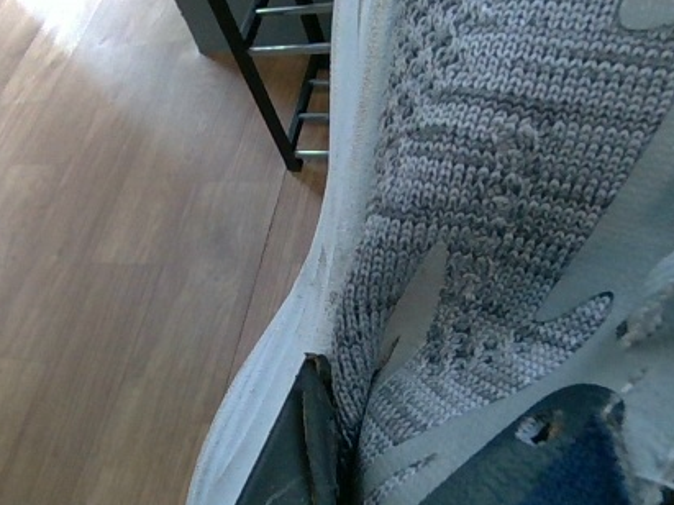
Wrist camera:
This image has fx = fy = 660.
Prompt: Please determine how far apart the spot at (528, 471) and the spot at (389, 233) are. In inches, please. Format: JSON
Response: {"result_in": 1.4}

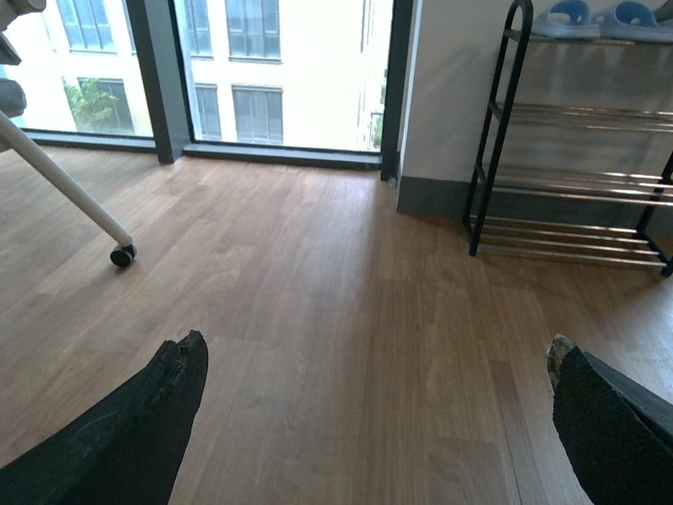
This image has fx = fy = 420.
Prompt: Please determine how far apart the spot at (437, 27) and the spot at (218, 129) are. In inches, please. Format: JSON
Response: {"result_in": 43.5}

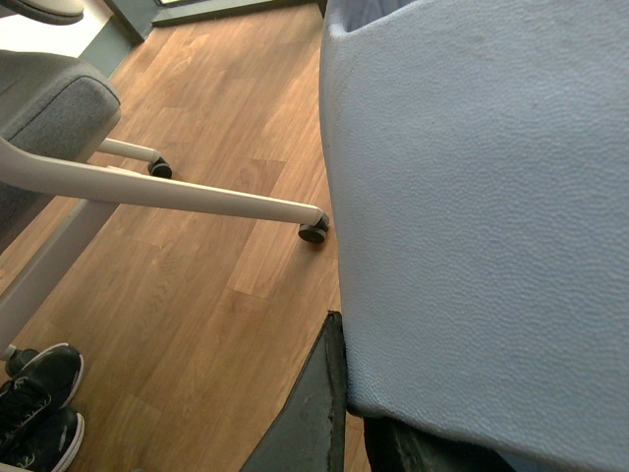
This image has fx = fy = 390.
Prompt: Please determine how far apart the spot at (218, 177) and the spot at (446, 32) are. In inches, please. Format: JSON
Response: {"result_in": 33.7}

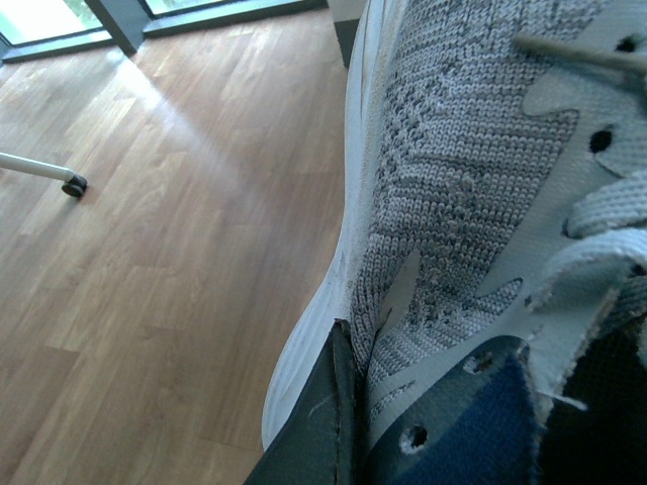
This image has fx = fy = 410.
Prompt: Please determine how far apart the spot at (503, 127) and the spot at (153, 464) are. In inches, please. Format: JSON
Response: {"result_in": 28.5}

